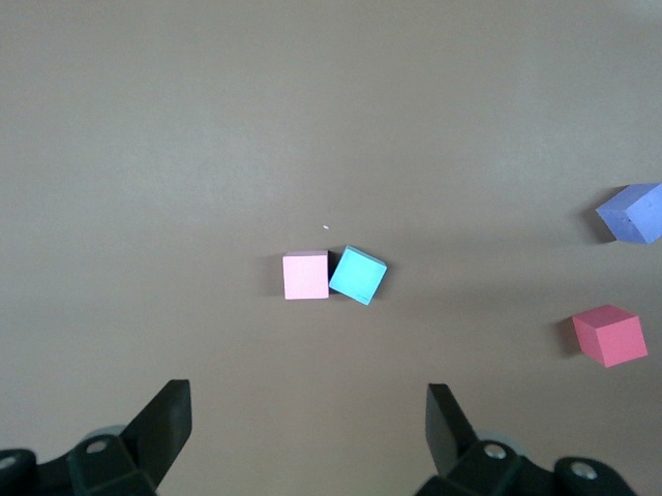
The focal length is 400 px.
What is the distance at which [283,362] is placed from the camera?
2.047 ft

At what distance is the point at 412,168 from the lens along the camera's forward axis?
58.5 cm

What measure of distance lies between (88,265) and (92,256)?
15 mm

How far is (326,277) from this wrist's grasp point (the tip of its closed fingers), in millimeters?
402

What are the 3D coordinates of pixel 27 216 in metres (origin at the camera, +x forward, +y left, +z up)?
(0.600, 0.464, 0.054)

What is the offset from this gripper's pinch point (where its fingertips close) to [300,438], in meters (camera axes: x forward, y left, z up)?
(0.475, 0.044, -0.236)

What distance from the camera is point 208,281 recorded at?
23.98 inches

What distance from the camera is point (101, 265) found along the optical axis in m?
0.608

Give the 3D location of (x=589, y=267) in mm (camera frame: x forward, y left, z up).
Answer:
(601, -385, -22)

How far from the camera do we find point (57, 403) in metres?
0.637

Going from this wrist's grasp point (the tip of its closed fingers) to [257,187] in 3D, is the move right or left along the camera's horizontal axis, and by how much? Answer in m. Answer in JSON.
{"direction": "left", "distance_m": 0.103}

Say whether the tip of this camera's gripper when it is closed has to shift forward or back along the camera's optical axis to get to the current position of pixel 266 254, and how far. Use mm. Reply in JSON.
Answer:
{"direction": "forward", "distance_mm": 439}

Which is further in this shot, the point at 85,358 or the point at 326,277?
the point at 85,358

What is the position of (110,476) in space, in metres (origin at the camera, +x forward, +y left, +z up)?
(0.091, 0.051, -0.051)

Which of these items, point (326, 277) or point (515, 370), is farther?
point (515, 370)

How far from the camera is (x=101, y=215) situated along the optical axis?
599mm

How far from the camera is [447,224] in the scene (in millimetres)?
594

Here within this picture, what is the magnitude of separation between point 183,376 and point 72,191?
0.327m

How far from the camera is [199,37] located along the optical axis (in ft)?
1.854

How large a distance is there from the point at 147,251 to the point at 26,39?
34.2 cm

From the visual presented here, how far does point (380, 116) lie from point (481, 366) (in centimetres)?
41.0

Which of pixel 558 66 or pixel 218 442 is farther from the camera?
pixel 218 442

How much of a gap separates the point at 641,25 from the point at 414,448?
70.5cm

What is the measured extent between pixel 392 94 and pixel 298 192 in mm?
195

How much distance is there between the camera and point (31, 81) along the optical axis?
0.575 meters
